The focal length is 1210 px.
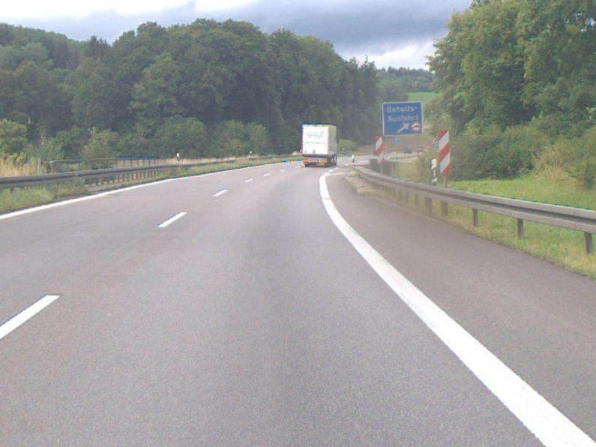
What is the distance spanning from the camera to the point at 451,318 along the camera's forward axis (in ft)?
37.8

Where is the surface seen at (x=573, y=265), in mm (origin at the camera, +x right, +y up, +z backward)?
(3716, -529, -16490)

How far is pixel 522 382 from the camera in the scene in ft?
27.7

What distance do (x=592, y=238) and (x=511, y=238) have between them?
3.31m

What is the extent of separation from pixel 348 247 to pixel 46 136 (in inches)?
1891

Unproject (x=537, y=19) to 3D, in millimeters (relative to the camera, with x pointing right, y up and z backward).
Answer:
(6220, 5074, -31395)

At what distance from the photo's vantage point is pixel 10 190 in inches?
1376

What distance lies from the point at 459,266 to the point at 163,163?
5652cm

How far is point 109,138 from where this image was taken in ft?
222

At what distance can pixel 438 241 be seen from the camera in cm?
2205

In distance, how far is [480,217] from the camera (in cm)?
2762

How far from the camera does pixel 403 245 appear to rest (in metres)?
20.7

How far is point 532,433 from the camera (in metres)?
6.84

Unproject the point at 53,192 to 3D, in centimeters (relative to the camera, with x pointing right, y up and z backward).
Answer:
(-777, 94, -3836)

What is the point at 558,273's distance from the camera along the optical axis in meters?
15.9
